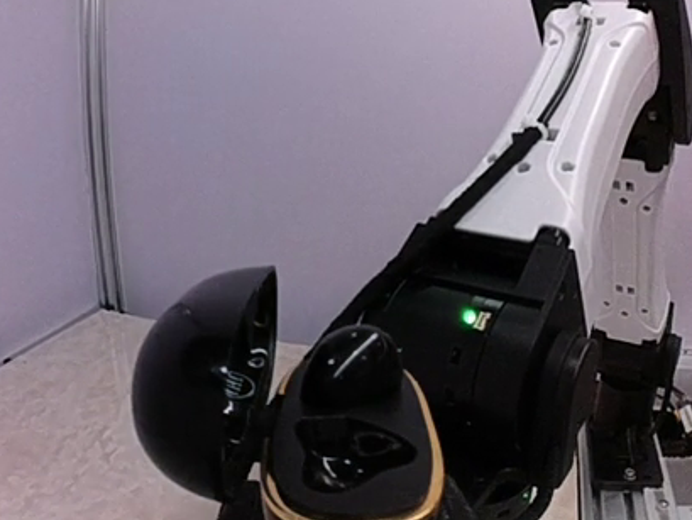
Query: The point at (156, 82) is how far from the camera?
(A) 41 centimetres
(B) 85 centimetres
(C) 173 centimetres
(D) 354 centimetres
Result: (B) 85 centimetres
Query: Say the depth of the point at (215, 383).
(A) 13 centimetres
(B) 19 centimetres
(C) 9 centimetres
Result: (C) 9 centimetres
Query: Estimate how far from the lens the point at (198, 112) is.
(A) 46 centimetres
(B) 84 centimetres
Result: (B) 84 centimetres
